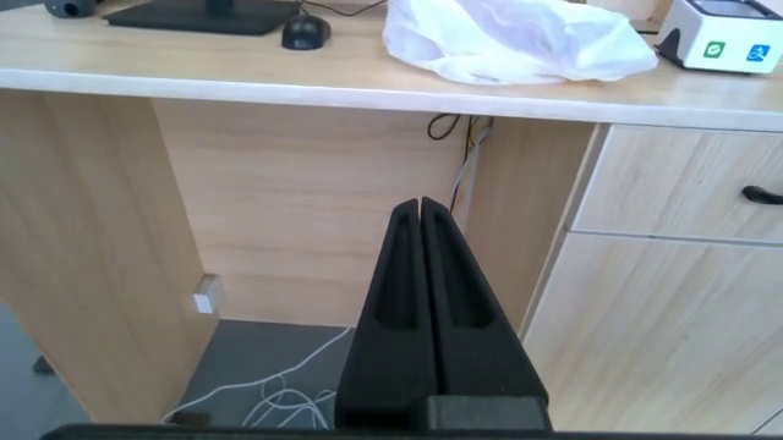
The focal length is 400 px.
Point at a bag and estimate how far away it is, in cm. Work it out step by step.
Position in the image: (514, 44)
Edge pixels: (384, 42), (645, 42)
Size in the image = 645 - 384 = 261 px
Actual size: about 24.6 cm
Distance from the camera = focal length * actual size / size in the image = 400 * 24.6 / 261 = 37.7 cm
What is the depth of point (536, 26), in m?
0.328
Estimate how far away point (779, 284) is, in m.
0.529
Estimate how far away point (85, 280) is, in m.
0.773
